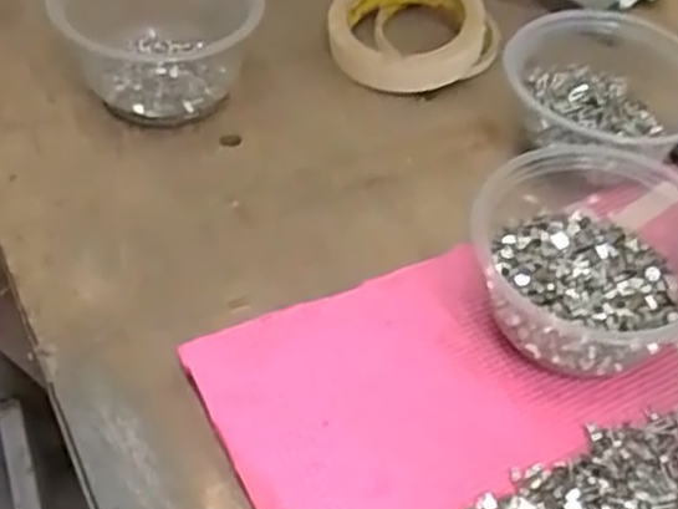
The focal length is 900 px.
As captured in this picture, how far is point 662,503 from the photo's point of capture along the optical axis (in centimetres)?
37.7

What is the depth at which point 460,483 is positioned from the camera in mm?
388

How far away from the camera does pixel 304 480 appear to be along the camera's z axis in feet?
1.261

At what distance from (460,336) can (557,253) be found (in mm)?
63

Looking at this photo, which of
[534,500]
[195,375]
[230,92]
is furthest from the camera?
[230,92]

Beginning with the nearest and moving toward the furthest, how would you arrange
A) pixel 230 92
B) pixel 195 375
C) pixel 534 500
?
1. pixel 534 500
2. pixel 195 375
3. pixel 230 92

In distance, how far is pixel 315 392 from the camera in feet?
1.346

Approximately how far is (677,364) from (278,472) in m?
0.201

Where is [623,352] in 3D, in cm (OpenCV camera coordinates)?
(12.9, 4.5, 40.3)

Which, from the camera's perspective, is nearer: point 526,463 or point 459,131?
point 526,463

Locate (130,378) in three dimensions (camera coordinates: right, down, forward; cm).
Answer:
(-9.8, 5.9, 42.7)

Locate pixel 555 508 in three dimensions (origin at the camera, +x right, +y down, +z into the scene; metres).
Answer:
(0.090, 0.106, 0.370)

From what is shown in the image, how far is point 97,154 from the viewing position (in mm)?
518

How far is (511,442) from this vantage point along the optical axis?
403mm

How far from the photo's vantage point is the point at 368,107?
561mm

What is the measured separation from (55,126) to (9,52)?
0.080 metres

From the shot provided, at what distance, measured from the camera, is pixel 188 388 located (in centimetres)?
42.0

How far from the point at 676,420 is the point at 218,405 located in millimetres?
211

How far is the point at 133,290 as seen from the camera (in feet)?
1.501

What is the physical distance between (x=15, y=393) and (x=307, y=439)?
0.721 meters

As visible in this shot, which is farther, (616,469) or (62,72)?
(62,72)

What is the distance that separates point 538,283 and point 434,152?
0.133m

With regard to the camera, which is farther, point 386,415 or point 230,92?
point 230,92
